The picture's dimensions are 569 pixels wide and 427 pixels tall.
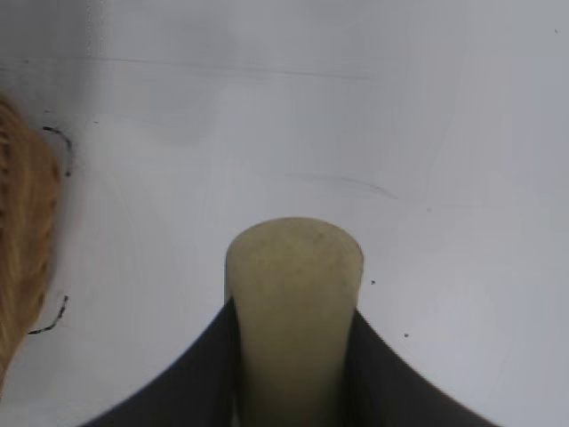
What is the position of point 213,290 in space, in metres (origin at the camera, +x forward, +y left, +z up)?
(0.317, 0.051, -0.060)

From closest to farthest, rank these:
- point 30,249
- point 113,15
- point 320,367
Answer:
point 320,367 < point 30,249 < point 113,15

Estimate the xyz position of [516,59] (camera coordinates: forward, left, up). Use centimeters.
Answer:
(31.0, -15.4, 9.7)

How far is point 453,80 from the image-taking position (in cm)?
31.0

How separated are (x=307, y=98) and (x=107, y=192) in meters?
0.151

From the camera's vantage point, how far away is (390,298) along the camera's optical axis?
0.318m

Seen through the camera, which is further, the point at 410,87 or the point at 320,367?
the point at 410,87

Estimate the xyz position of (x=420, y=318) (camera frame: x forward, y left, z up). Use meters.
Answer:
(0.319, -0.092, -0.080)

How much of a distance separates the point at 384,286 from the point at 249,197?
0.112 m

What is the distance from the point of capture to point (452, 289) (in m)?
0.318

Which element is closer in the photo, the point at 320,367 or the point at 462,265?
the point at 320,367

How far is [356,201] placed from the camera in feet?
1.030

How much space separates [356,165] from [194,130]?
114 millimetres

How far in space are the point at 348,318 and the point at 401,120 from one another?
0.235 m

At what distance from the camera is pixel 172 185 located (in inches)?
12.32

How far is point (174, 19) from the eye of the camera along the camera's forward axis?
0.307 meters

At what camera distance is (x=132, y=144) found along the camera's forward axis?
311mm

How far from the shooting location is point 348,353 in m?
0.088

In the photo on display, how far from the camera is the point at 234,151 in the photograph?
0.312 metres

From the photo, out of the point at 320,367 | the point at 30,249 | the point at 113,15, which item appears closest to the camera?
the point at 320,367

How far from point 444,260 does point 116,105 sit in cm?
24.7

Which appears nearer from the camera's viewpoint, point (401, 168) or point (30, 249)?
point (30, 249)

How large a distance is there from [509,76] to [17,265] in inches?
12.63
